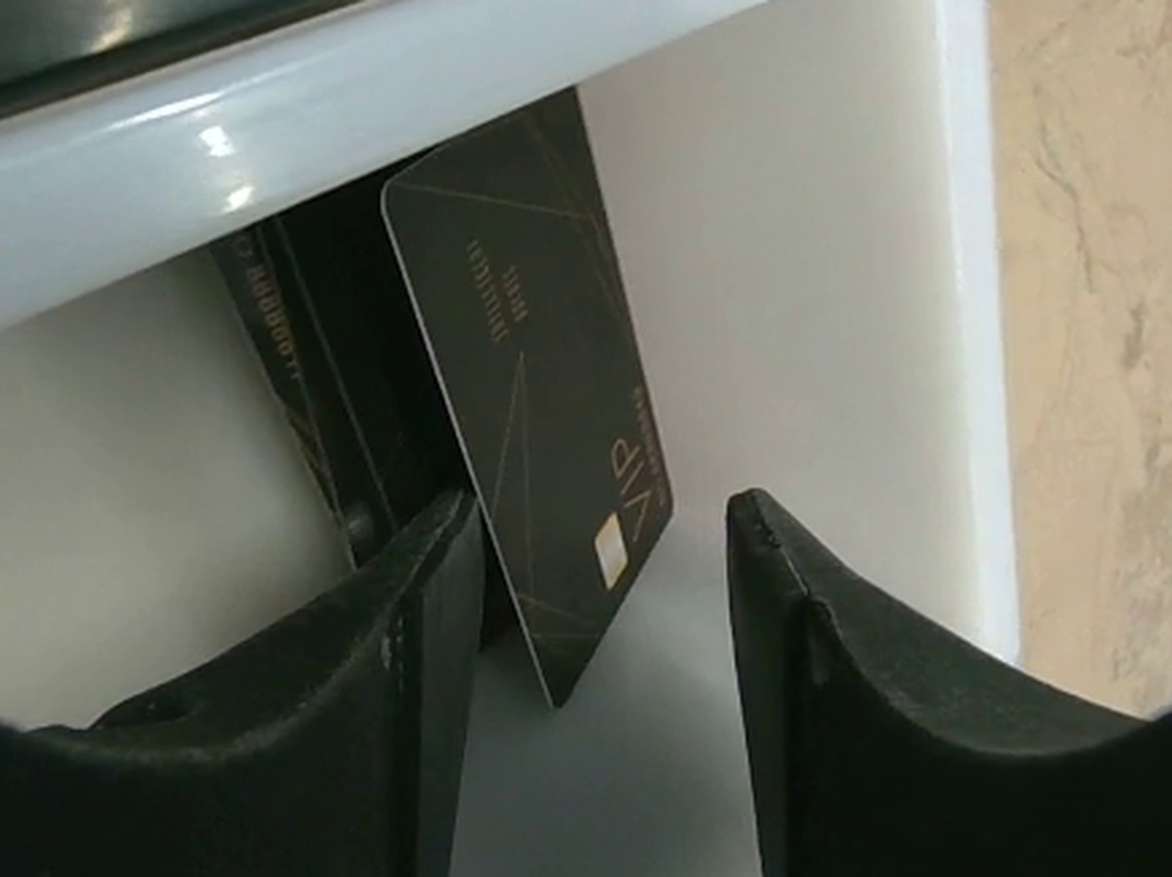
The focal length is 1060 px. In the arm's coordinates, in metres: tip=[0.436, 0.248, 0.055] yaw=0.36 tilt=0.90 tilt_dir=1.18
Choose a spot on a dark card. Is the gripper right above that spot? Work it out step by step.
Dark card: at (497, 221)
Where the gripper would land: (530, 477)
Gap right in the image ≈ -0.003 m
Gap up in the image ≈ 0.040 m
Image right, in the arm's axes = (cos(yaw), sin(yaw)) = (cos(0.36), sin(0.36)) = (0.936, 0.352)
Image up, in the arm's axes = (-sin(yaw), cos(yaw)) = (-0.352, 0.936)
Move = gap right · image right + gap up · image up = -0.003 · (0.936, 0.352) + 0.040 · (-0.352, 0.936) = (-0.017, 0.036) m
Goal = tip + move = (0.436, 0.248) + (-0.017, 0.036) = (0.419, 0.284) m
Distance to move = √((-0.017)² + 0.036²) = 0.040 m
Lined up (within 0.02 m)? 0.040 ≥ 0.02, so no
